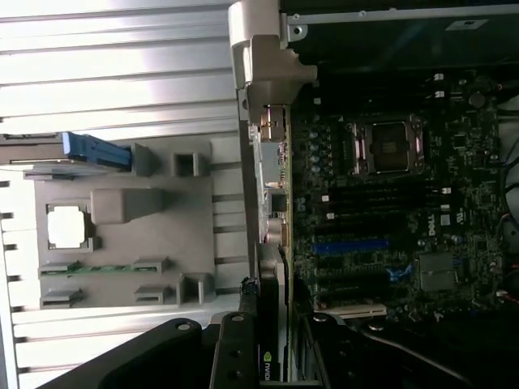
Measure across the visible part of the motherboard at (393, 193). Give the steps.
Real span ≈ 30.0 cm
Edges: (389, 76), (398, 320)
Span in pixels = √((398 − 389)² + (320 − 76)²) = 244 px
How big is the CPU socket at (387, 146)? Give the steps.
Real span ≈ 8.5 cm
Edges: (355, 149), (422, 143)
Span in pixels = √((422 − 355)² + (149 − 143)²) = 67 px
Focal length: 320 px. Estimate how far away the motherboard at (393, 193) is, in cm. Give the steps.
Distance = focal length × real span / span in pixels = 320 × 30.0 / 244 = 39.3 cm
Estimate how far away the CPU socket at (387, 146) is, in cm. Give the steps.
Distance = focal length × real span / span in pixels = 320 × 8.5 / 67 = 40.6 cm
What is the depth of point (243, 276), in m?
0.406
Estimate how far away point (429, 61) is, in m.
0.362
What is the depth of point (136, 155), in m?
0.363
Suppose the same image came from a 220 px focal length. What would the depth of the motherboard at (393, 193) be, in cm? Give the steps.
Distance = focal length × real span / span in pixels = 220 × 30.0 / 244 = 27.0 cm
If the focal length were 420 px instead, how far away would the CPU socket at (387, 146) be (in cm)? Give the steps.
Distance = focal length × real span / span in pixels = 420 × 8.5 / 67 = 53.3 cm
